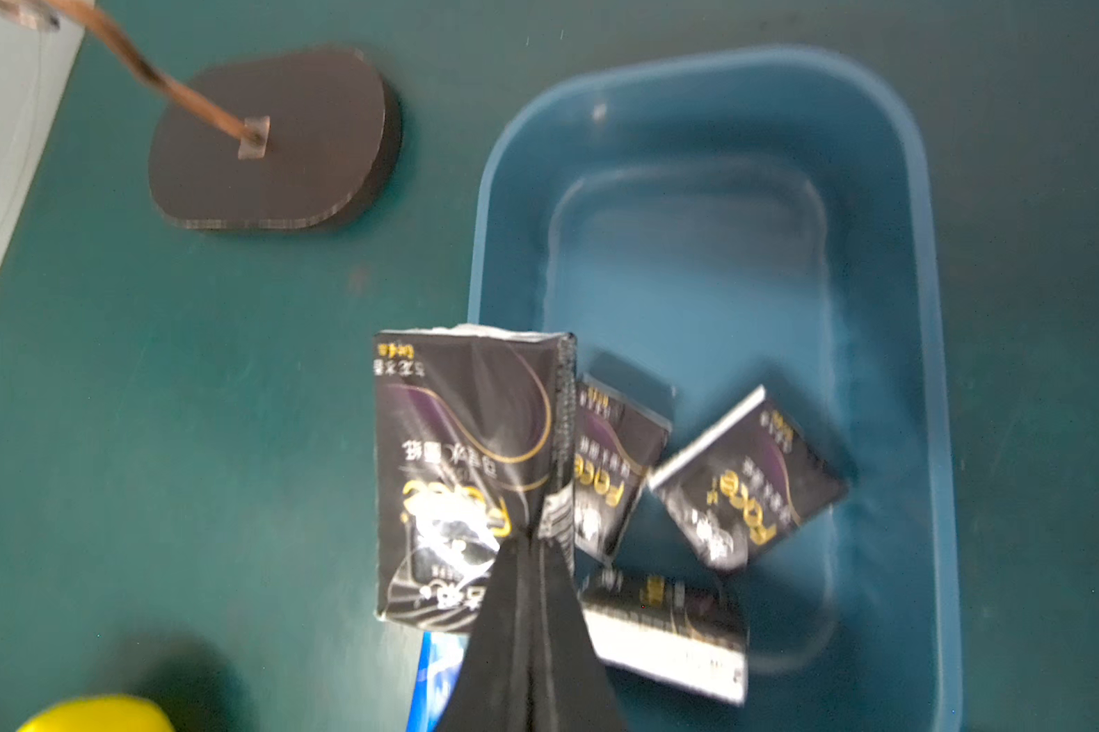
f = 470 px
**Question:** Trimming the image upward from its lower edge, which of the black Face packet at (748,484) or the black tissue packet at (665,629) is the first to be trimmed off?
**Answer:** the black tissue packet

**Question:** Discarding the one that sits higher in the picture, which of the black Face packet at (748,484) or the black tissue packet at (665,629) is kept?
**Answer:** the black tissue packet

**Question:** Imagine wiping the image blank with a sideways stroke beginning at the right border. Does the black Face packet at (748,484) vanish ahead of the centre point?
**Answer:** yes

